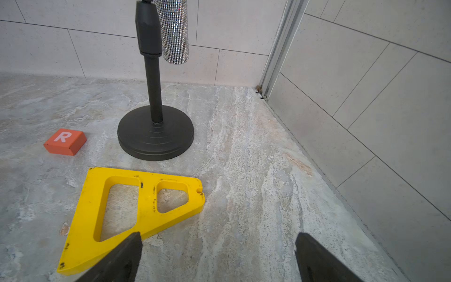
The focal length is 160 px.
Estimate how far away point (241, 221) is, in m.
0.193
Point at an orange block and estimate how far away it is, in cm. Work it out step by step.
Location: (68, 140)
Endpoints: (63, 154), (66, 129)
Apparent span = √((66 − 63)² + (154 − 129)²) = 25 px
Actual span ≈ 3.5 cm
Distance from the camera = focal length × actual span / apparent span = 160 × 3.5 / 25 = 22.4 cm
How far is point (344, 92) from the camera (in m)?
0.288
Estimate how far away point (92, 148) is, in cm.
22.5
